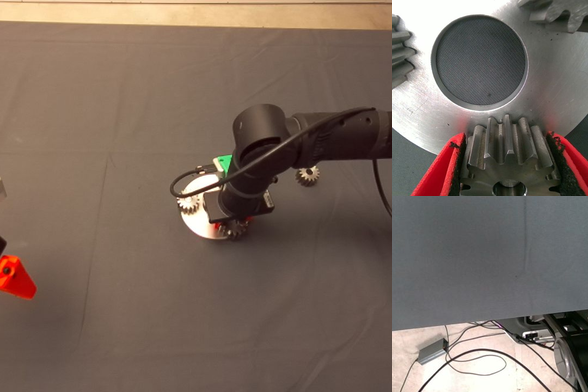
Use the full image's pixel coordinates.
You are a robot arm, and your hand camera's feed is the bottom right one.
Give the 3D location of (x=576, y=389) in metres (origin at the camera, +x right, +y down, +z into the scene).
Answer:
(0.207, 0.231, 0.564)

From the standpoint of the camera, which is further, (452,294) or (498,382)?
(498,382)

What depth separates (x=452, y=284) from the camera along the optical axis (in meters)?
0.285

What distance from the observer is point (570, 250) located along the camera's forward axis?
0.913 feet

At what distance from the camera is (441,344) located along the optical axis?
4.920 feet

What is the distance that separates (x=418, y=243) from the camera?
25.2cm

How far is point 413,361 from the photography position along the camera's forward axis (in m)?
1.592

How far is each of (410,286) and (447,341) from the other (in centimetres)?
131.4

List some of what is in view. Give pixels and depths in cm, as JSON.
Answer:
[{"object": "small grey box", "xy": [432, 351], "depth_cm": 149.1}]

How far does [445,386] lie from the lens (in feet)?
5.902

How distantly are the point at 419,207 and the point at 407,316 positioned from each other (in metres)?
0.144

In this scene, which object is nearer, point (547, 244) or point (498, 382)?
point (547, 244)

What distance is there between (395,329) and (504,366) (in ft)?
4.980

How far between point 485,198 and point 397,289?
15.2 cm

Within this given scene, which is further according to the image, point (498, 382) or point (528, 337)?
point (498, 382)

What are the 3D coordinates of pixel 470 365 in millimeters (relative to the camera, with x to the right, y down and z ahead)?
(-150, 531, 1695)

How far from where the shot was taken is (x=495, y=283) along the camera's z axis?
29.1 centimetres

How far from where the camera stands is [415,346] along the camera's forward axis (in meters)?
1.529
